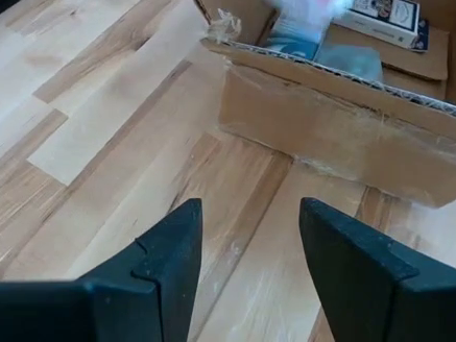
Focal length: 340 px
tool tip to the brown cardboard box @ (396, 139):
17.4 centimetres
